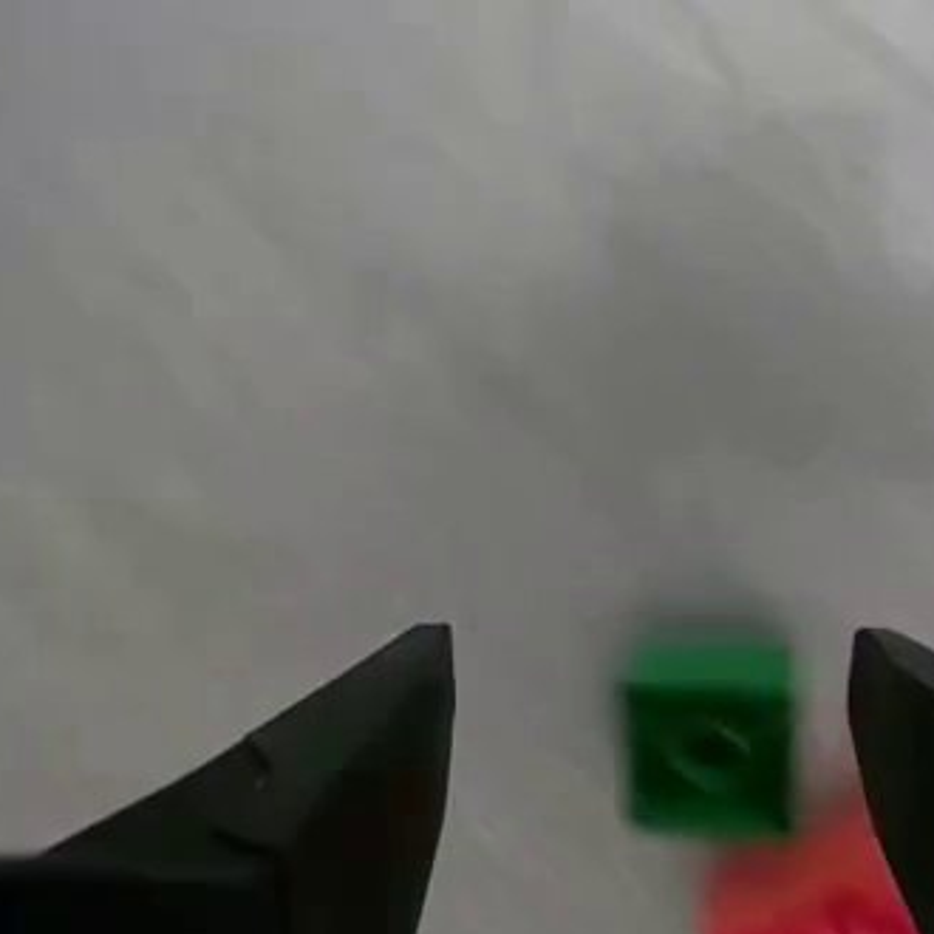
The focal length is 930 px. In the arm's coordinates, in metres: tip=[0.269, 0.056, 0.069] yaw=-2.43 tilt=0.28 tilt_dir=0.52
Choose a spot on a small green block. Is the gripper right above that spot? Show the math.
Small green block: at (708, 740)
Where the gripper would land: (729, 496)
Error right in the picture ≈ 0.001 m
Error up in the picture ≈ -0.039 m
Picture right, in the arm's axes = (cos(yaw), sin(yaw)) = (cos(-2.43), sin(-2.43)) = (-0.757, -0.653)
Picture up, in the arm's axes = (-sin(yaw), cos(yaw)) = (0.653, -0.757)
Move = error right × picture right + error up × picture up = 0.001 × (-0.757, -0.653) + (-0.039) × (0.653, -0.757) = (-0.026, 0.029) m
Goal = tip + move = (0.269, 0.056) + (-0.026, 0.029) = (0.243, 0.085) m
Length of the move = √((-0.026)² + 0.029²) = 0.039 m
Lined up (within 0.02 m)? 0.039 ≥ 0.02, so no
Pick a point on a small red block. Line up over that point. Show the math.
Small red block: at (825, 921)
Where the gripper would land: (729, 496)
Error right in the picture ≈ 0.024 m
Error up in the picture ≈ -0.078 m
Picture right, in the arm's axes = (cos(yaw), sin(yaw)) = (cos(-2.43), sin(-2.43)) = (-0.757, -0.653)
Picture up, in the arm's axes = (-sin(yaw), cos(yaw)) = (0.653, -0.757)
Move = error right × picture right + error up × picture up = 0.024 × (-0.757, -0.653) + (-0.078) × (0.653, -0.757) = (-0.069, 0.043) m
Goal = tip + move = (0.269, 0.056) + (-0.069, 0.043) = (0.200, 0.099) m
Length of the move = √((-0.069)² + 0.043²) = 0.081 m
Lined up before moving (within 0.02 m)? 0.081 ≥ 0.02, so no
